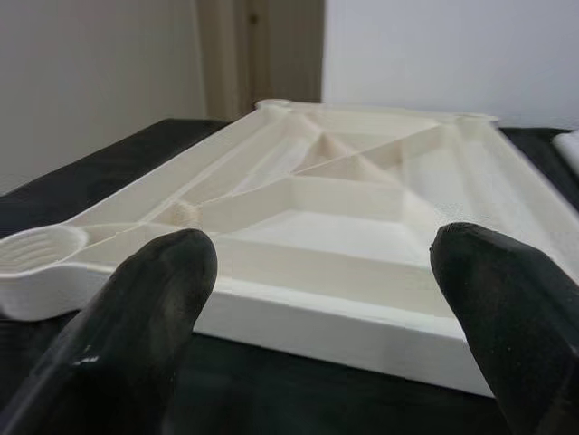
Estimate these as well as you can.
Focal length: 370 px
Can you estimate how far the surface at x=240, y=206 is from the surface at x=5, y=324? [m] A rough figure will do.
~0.16 meters
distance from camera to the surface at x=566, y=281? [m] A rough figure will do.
~0.06 meters
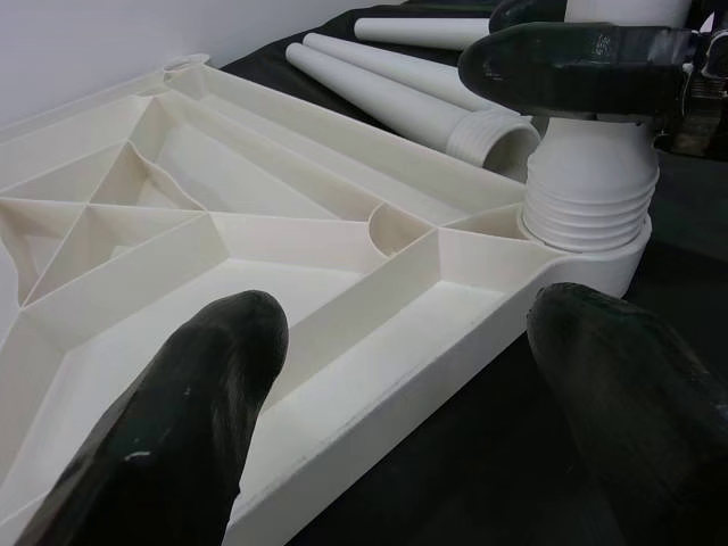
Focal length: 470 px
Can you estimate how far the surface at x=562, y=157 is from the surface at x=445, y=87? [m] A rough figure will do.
~0.17 meters
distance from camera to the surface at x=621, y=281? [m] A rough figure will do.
~0.18 meters
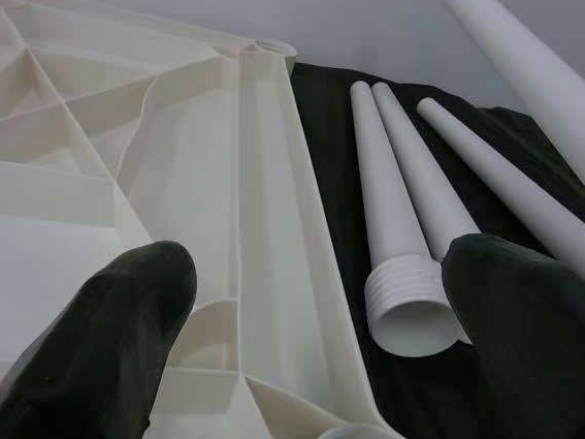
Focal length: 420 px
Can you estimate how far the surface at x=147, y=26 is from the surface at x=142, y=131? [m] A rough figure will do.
~0.21 meters
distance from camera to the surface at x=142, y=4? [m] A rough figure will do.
~0.46 meters
